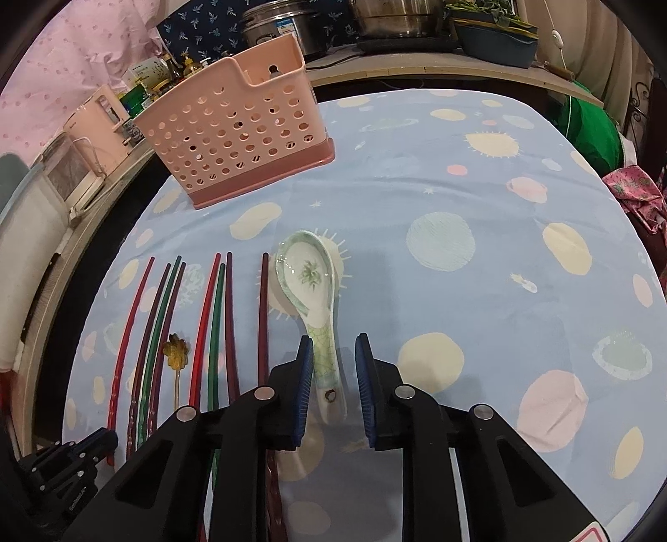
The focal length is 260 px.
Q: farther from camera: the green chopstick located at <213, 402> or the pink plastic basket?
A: Measured from the camera, the farther of the green chopstick located at <213, 402> and the pink plastic basket is the pink plastic basket.
